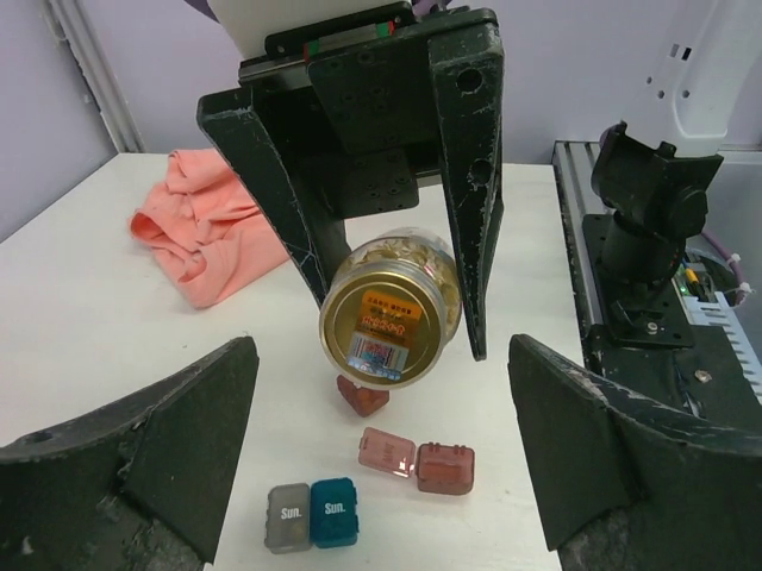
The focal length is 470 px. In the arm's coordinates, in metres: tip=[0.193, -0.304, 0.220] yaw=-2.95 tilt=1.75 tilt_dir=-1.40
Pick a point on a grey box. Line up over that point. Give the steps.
Grey box: pixel (287, 526)
Spot straight below the gripper: (380, 344)
Gap right in the image ≈ -0.078 m
Gap up in the image ≈ 0.021 m, ignoring height (the point only appears below the landing spot because of the viewpoint)
Image right, in the arm's axes = (cos(yaw), sin(yaw)) = (cos(-2.95), sin(-2.95)) = (-0.982, -0.190)
Image up, in the arm's axes = (-sin(yaw), cos(yaw)) = (0.190, -0.982)
Move = gap right × image right + gap up × image up = -0.078 × (-0.982, -0.190) + 0.021 × (0.190, -0.982) = (0.081, -0.006) m
Goal = tip + move = (0.193, -0.304) + (0.081, -0.006) = (0.274, -0.310) m
Distance to move = √(0.081² + (-0.006)²) = 0.081 m
Already lined up (within 0.02 m)? 0.081 ≥ 0.02, so no
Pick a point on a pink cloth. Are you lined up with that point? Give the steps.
Pink cloth: pixel (210, 237)
Spot straight below the gripper: (380, 344)
Gap right in the image ≈ -0.211 m
Gap up in the image ≈ 0.330 m
Image right, in the arm's axes = (cos(yaw), sin(yaw)) = (cos(-2.95), sin(-2.95)) = (-0.982, -0.190)
Image up, in the arm's axes = (-sin(yaw), cos(yaw)) = (0.190, -0.982)
Move = gap right × image right + gap up × image up = -0.211 × (-0.982, -0.190) + 0.330 × (0.190, -0.982) = (0.270, -0.284) m
Goal = tip + move = (0.193, -0.304) + (0.270, -0.284) = (0.463, -0.588) m
Distance to move = √(0.270² + (-0.284)²) = 0.392 m
Lined up (within 0.02 m)? 0.392 ≥ 0.02, so no
